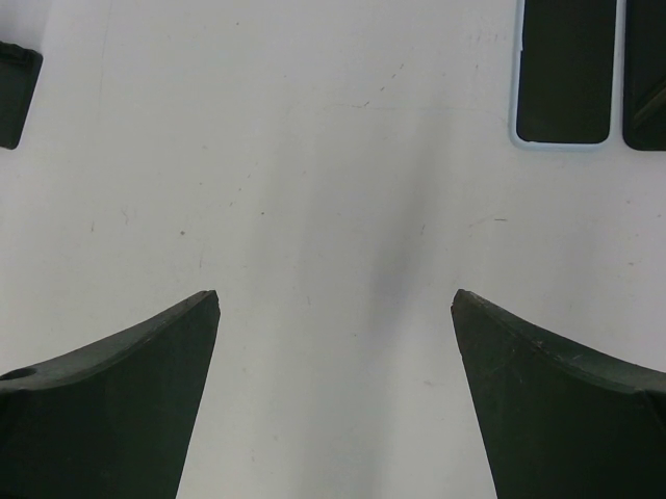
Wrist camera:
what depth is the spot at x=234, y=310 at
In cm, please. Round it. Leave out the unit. 38
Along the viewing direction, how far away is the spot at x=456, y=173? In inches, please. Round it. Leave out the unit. 14
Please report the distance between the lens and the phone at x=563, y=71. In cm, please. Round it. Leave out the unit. 33
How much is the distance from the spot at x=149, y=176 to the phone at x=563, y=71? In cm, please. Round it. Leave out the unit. 39
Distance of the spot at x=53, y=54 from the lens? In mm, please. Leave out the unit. 451
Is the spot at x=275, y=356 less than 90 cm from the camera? Yes
